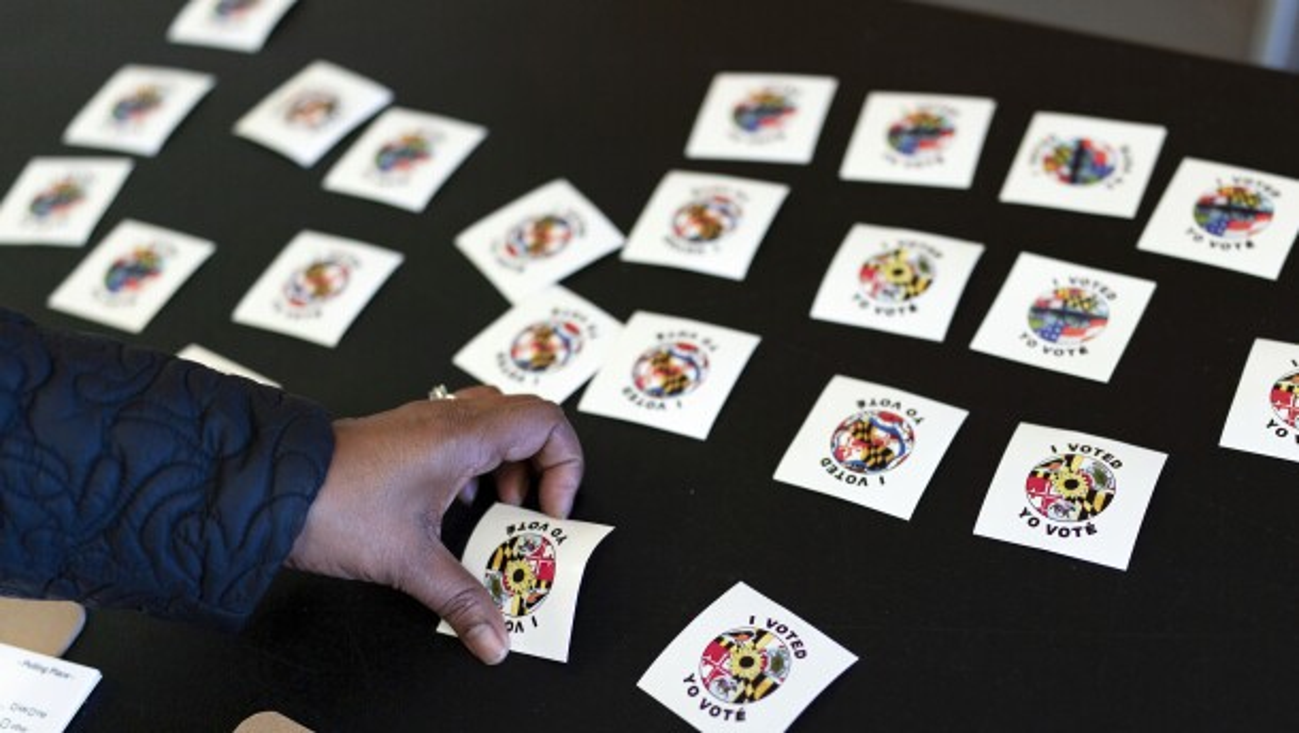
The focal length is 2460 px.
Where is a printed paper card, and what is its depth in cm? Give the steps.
Position in the image: (1070, 495)
Edge pixels: (989, 493), (1148, 495)
Size in pixels = √((1148 − 989)² + (495 − 493)²) = 159 px
Real size ≈ 6.2 cm
Distance = focal length × real size / size in pixels = 2460 × 6.2 / 159 = 95.9 cm
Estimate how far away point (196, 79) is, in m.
1.254
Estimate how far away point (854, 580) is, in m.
0.947
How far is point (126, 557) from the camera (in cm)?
91.3
